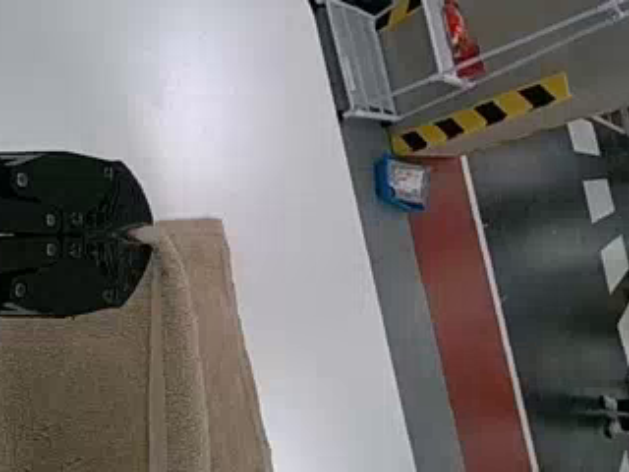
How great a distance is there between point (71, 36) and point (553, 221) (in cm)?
469.3

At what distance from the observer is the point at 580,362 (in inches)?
159.71

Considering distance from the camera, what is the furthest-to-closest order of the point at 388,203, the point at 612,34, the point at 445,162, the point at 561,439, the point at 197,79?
1. the point at 561,439
2. the point at 445,162
3. the point at 388,203
4. the point at 612,34
5. the point at 197,79

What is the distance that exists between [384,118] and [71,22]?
1.86 metres

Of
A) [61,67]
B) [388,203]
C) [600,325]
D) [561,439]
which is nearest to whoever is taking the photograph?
[61,67]

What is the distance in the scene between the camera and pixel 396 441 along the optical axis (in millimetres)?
488

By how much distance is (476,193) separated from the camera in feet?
9.69

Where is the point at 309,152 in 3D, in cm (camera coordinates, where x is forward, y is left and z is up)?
(47.1, 0.6, 9.2)

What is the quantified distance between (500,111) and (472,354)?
1.36m

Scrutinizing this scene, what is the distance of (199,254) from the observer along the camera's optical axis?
34.3cm

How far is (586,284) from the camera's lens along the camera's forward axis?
480.8 cm

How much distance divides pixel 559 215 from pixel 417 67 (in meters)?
3.19

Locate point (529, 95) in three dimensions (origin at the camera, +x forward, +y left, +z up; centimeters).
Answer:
(176.4, -87.2, 57.3)

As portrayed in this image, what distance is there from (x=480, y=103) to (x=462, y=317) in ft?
3.94

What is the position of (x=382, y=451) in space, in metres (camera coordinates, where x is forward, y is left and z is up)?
(0.467, -0.073, -0.235)

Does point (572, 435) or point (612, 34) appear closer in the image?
point (612, 34)

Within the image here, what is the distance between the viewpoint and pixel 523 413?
2.86 meters

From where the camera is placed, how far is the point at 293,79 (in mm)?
476

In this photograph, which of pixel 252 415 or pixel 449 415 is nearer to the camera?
pixel 252 415

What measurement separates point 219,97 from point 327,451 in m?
0.35

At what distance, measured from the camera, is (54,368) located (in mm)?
260

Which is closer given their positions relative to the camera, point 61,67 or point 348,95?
point 61,67

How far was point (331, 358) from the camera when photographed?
43.8 cm
